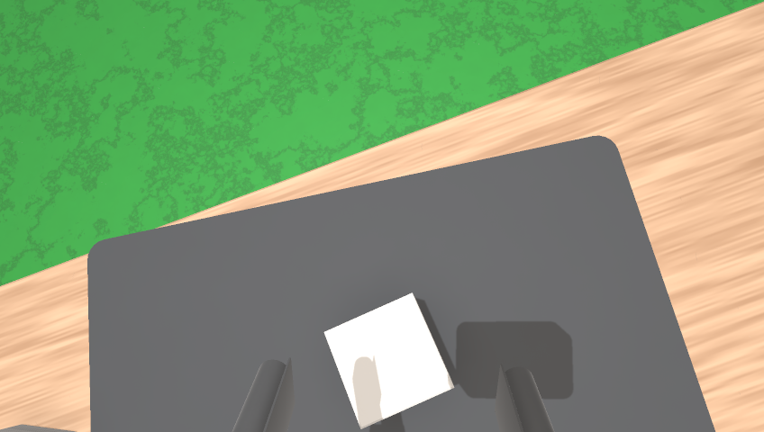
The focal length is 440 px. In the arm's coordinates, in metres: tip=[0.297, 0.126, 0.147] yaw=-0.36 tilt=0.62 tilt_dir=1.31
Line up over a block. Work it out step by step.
Block: pixel (387, 360)
Going straight down, the gripper lands at: (409, 356)
Offset right in the picture ~ -0.014 m
Offset up in the picture ~ -0.003 m
Picture right, in the arm's axes = (cos(yaw), sin(yaw)) = (cos(-0.36), sin(-0.36)) = (0.936, -0.352)
Picture up, in the arm's axes = (-sin(yaw), cos(yaw)) = (0.352, 0.936)
Move = offset right * picture right + offset up * picture up = -0.014 * (0.936, -0.352) + (-0.003) * (0.352, 0.936) = (-0.014, 0.002) m
Target = tip + move = (0.297, 0.126) + (-0.014, 0.002) = (0.283, 0.128) m
Length of the move = sqrt((-0.014)**2 + 0.002**2) = 0.014 m
Lined up before moving (within 0.02 m)? 0.014 < 0.02, so yes
